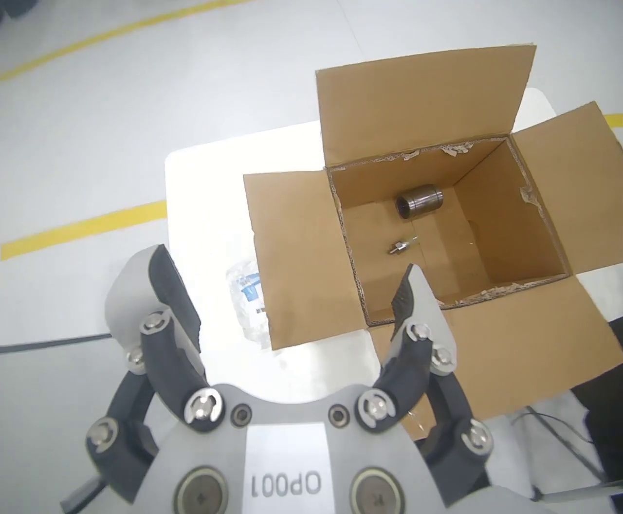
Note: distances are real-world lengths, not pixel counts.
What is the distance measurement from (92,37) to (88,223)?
152.9 centimetres

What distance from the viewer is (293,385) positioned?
0.426 m

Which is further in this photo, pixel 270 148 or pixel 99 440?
pixel 270 148

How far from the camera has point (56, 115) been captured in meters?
1.355

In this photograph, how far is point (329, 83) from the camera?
10.78 inches

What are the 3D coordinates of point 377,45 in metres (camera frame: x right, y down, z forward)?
(0.517, -1.313, 1.392)

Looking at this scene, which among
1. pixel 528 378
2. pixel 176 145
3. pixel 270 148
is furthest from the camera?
pixel 176 145

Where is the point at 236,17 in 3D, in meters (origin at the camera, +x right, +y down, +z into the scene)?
(-0.409, -1.612, 1.487)

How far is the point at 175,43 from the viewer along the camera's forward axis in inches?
57.20

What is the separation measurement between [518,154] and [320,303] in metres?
0.387

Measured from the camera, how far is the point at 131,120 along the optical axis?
1319mm

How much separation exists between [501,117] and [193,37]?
6.392 ft

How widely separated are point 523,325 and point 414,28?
2.015 metres

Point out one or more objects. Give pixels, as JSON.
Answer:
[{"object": "clear bag", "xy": [248, 302]}]

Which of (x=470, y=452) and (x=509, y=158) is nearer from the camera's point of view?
(x=470, y=452)

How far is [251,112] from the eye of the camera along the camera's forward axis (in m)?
1.301

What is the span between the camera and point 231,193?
0.519 metres

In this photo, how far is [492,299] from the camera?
285 mm
